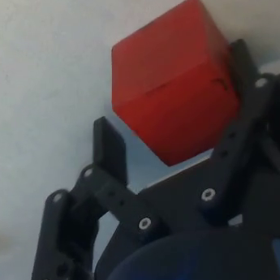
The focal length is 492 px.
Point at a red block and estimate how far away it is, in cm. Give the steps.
Pixel: (174, 92)
Opposite edges: (123, 120), (228, 55)
Apparent size = √((228 − 123)² + (120 − 55)²) = 123 px
Actual size ≈ 5.5 cm
Depth = focal length × actual size / apparent size = 492 × 5.5 / 123 = 22.0 cm
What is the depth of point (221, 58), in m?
0.212
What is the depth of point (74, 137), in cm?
30.0
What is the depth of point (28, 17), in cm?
24.1
